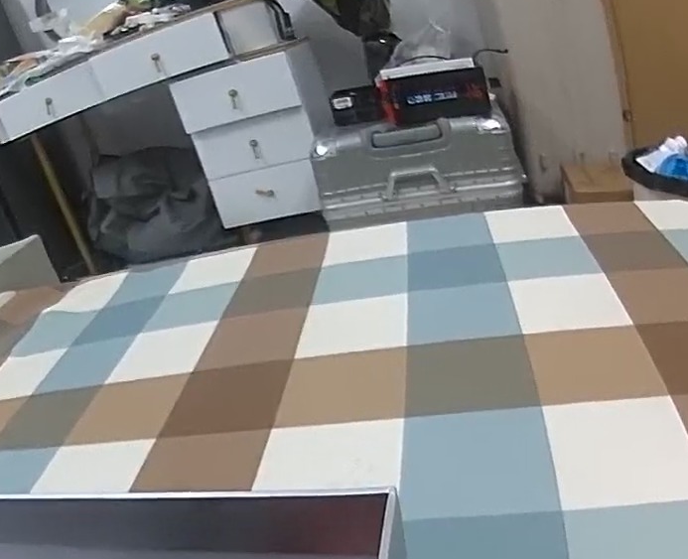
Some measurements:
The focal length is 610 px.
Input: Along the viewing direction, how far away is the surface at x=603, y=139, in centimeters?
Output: The surface at x=603, y=139 sits about 145.7 cm away.
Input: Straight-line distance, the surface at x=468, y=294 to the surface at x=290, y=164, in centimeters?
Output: About 137.3 cm apart.
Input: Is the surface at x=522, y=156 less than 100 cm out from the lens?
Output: No
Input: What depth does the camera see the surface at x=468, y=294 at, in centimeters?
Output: I'd say 37.1 cm.
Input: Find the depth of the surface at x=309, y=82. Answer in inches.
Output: Roughly 67.1 in.
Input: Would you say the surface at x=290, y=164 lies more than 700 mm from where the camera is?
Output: Yes
